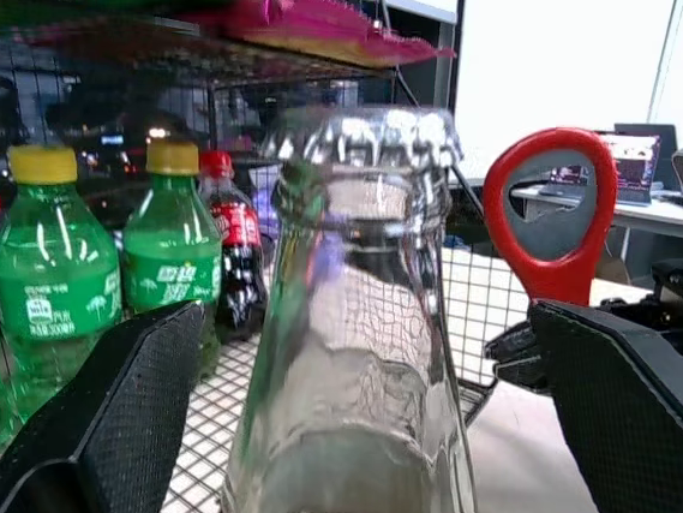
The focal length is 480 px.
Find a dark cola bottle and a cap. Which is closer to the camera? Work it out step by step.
Dark cola bottle: pixel (241, 308), depth ≈ 37.7 cm
Cap: pixel (35, 163), depth ≈ 23.1 cm
Compare the depths: 23.1 < 37.7
Closer: cap
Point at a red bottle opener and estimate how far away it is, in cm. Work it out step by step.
Pixel: (553, 251)
Endpoints: (484, 204), (610, 220)
Size in pixels = sqrt((610 - 484)^2 + (220 - 204)^2) = 127 px
Physical size ≈ 3.9 cm
Depth = focal length * physical size / size in pixels = 480 * 3.9 / 127 = 14.7 cm
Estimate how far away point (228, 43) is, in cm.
20.6
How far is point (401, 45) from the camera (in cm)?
25.6
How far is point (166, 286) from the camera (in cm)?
28.7
